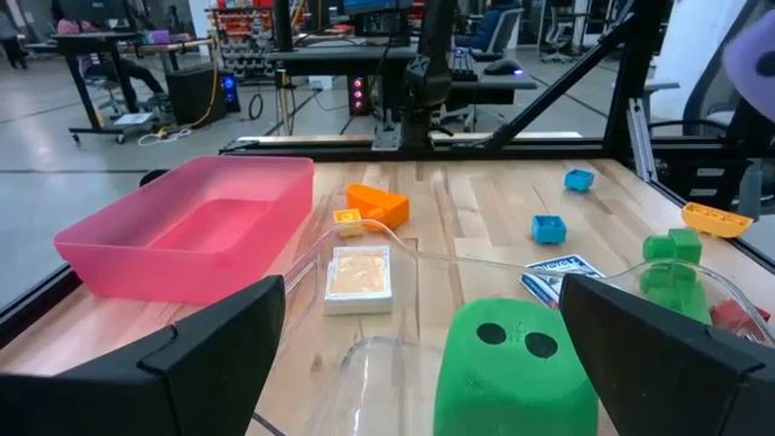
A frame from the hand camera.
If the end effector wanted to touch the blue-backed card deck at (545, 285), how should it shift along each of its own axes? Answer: 13.4 centimetres to the right, 12.6 centimetres down, 22.9 centimetres forward
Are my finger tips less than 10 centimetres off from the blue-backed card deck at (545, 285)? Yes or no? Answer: No
